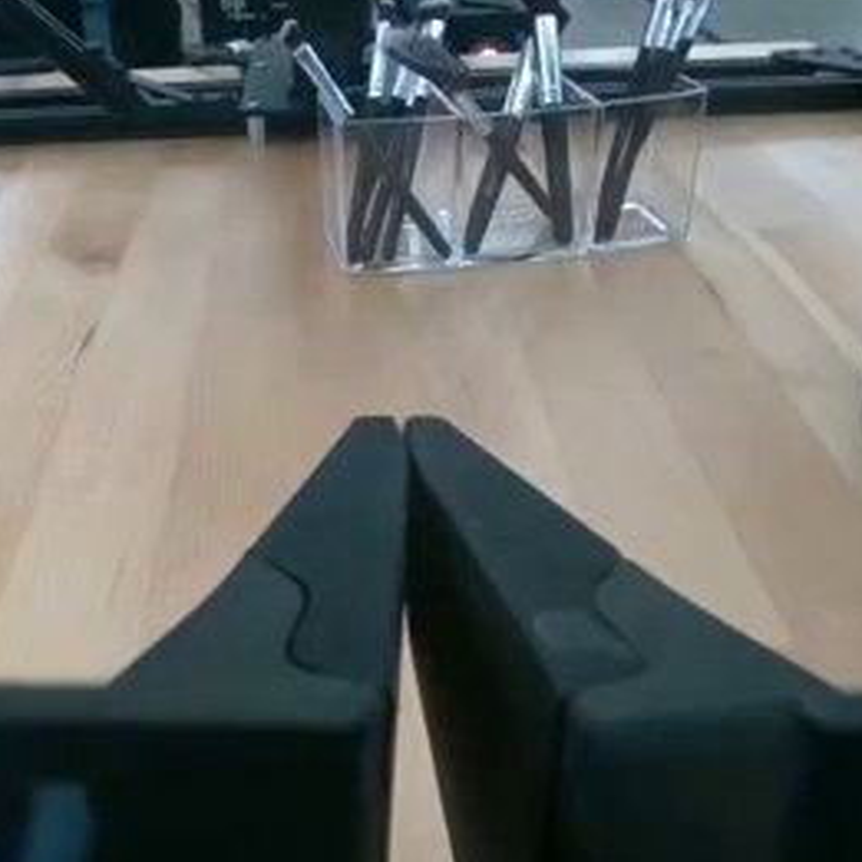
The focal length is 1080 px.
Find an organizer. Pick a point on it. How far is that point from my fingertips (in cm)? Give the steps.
Where the fingertips would meet: pixel (398, 493), depth ≈ 10.9 cm
Organizer: pixel (477, 173), depth ≈ 53.6 cm
Forward = object depth - fingertip depth = 53.6 - 10.9 = 42.7 cm
Right of the fingertips ≈ 8.1 cm
Down from the fingertips ≈ -8.7 cm
Straight-line distance = sqrt(forward^2 + right^2 + down^2) = sqrt(42.7^2 + 8.1^2 + (-8.7)^2) = 44.3 cm
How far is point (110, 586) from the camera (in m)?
0.336
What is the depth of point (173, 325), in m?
0.497
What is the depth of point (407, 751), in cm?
26.9
